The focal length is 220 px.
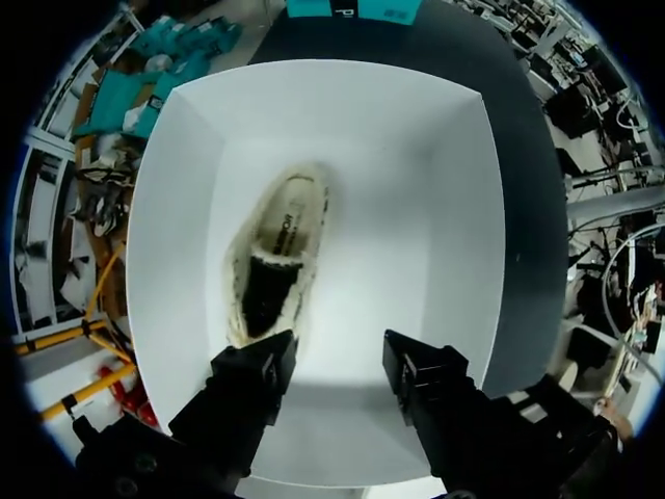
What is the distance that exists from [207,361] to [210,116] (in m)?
0.321

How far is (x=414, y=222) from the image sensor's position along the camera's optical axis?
0.875 feet

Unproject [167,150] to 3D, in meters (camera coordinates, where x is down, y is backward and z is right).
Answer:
(-0.105, -0.150, -0.169)

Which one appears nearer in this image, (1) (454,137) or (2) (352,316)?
(1) (454,137)

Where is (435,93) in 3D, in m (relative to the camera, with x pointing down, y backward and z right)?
(-0.150, -0.147, 0.090)

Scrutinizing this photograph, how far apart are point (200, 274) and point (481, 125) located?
1.156ft

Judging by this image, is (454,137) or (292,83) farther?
(454,137)

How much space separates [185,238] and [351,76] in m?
0.243

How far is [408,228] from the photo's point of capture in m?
0.266

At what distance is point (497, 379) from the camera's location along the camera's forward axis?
0.283 m

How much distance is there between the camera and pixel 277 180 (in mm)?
246

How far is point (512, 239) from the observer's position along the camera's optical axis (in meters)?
0.283

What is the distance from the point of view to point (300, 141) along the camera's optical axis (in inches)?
10.09

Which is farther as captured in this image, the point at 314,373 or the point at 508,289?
the point at 508,289

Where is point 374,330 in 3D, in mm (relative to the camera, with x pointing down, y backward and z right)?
(93, -262, 45)

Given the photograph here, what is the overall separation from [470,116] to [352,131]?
139mm

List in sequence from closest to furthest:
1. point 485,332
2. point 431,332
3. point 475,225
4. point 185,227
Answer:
point 485,332
point 475,225
point 185,227
point 431,332

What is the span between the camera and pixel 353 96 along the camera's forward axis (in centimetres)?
17.0

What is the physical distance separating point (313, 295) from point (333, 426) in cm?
16.7

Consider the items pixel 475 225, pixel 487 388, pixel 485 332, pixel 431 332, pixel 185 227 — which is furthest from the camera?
pixel 487 388

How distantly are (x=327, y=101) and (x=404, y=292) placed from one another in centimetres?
23.7

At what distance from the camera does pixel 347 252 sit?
0.261 metres

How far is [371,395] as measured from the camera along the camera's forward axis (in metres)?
0.257
